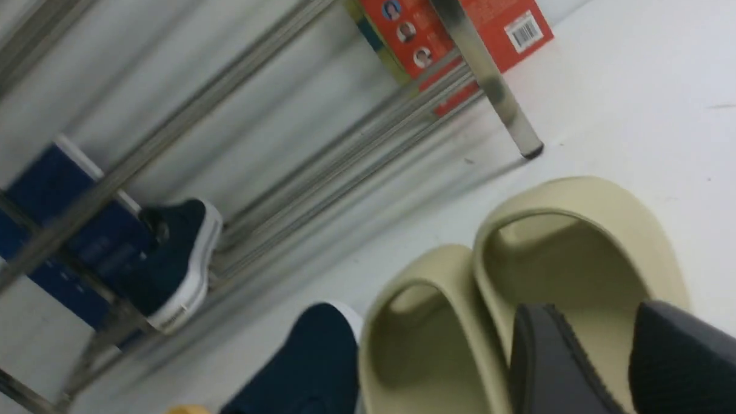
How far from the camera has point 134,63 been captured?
710mm

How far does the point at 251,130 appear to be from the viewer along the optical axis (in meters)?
0.757

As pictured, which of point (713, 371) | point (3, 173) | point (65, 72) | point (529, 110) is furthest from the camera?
point (3, 173)

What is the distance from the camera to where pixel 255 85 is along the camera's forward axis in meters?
0.724

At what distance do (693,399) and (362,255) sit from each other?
51.1cm

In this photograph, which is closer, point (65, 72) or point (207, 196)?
point (65, 72)

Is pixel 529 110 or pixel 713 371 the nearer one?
pixel 713 371

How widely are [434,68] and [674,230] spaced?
0.358 metres

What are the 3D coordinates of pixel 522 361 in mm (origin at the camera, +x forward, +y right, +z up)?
(94, 27, -27)

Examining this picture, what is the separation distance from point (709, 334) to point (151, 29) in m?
0.717

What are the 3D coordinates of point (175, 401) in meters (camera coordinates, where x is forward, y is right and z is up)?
(0.654, -0.228, -0.231)

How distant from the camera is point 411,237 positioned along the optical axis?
554 mm

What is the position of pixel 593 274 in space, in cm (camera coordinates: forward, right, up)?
(32.2, 13.2, -4.0)

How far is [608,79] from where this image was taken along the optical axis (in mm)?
522

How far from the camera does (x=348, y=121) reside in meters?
0.744

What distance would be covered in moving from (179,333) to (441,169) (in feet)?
1.538

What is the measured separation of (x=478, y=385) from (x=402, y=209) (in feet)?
0.990

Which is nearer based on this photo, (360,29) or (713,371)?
(713,371)

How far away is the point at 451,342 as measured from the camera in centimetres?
36.4

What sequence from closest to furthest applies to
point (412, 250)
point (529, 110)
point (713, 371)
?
point (713, 371) < point (412, 250) < point (529, 110)

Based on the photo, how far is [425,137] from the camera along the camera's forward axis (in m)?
0.690

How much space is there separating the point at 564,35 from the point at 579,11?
0.051 meters

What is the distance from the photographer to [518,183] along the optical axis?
1.631 ft
